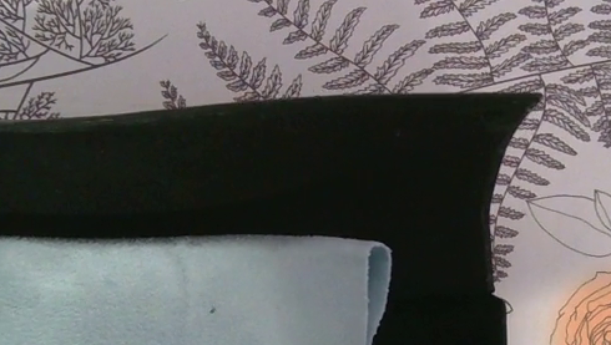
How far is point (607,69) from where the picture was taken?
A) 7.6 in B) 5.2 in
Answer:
B) 5.2 in
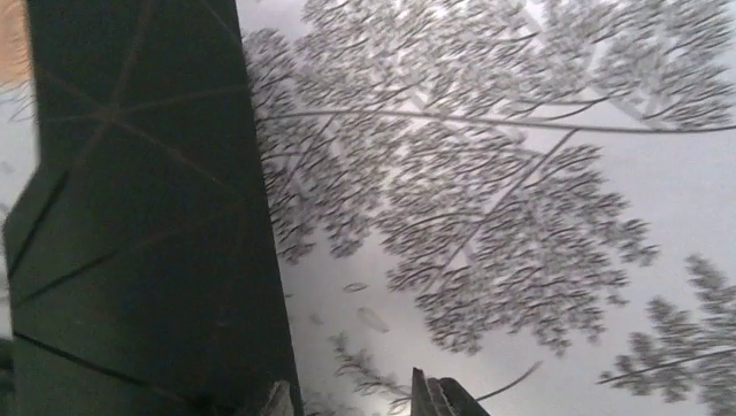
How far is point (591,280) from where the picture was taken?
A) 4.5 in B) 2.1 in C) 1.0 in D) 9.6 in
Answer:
A) 4.5 in
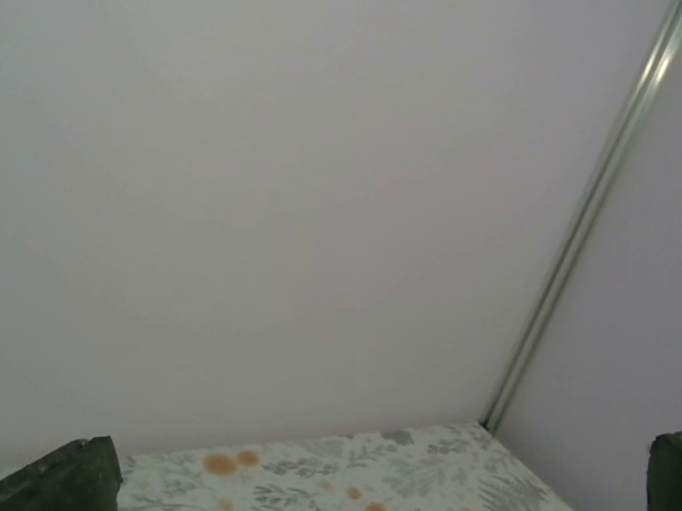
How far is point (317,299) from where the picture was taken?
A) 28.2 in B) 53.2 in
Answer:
A) 28.2 in
